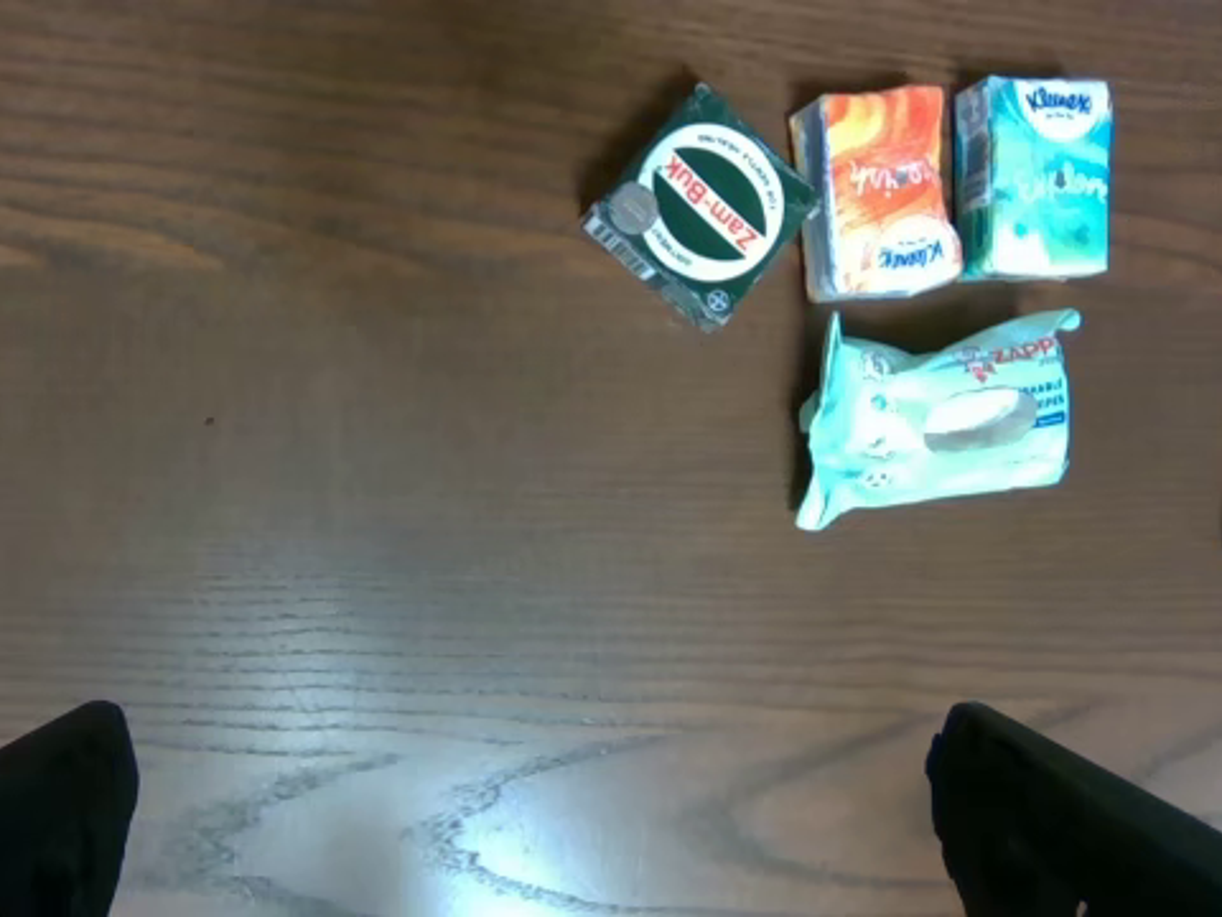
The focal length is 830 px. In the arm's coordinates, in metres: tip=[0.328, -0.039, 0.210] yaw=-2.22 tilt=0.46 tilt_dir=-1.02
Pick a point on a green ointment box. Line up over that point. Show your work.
Green ointment box: at (709, 205)
Going straight down, the gripper lands at: (419, 534)
Error right in the image: about 0.101 m
Error up in the image: about 0.120 m
Image right, in the arm's axes = (cos(yaw), sin(yaw)) = (cos(-2.22), sin(-2.22)) = (-0.605, -0.797)
Image up, in the arm's axes = (-sin(yaw), cos(yaw)) = (0.797, -0.605)
Move = error right * image right + error up * image up = 0.101 * (-0.605, -0.797) + 0.120 * (0.797, -0.605) = (0.035, -0.153) m
New position = tip + move = (0.328, -0.039) + (0.035, -0.153) = (0.363, -0.192) m
Distance to move = sqrt(0.035^2 + (-0.153)^2) = 0.157 m
Lined up already (within 0.02 m)? 0.157 >= 0.02, so no
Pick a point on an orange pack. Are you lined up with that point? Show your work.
Orange pack: at (866, 138)
Going straight down, the gripper lands at: (419, 534)
Error right in the image: about 0.158 m
Error up in the image: about 0.146 m
Image right, in the arm's axes = (cos(yaw), sin(yaw)) = (cos(-2.22), sin(-2.22)) = (-0.605, -0.797)
Image up, in the arm's axes = (-sin(yaw), cos(yaw)) = (0.797, -0.605)
Move = error right * image right + error up * image up = 0.158 * (-0.605, -0.797) + 0.146 * (0.797, -0.605) = (0.021, -0.214) m
New position = tip + move = (0.328, -0.039) + (0.021, -0.214) = (0.349, -0.253) m
Distance to move = sqrt(0.021^2 + (-0.214)^2) = 0.215 m
Lined up (within 0.02 m)? 0.215 >= 0.02, so no
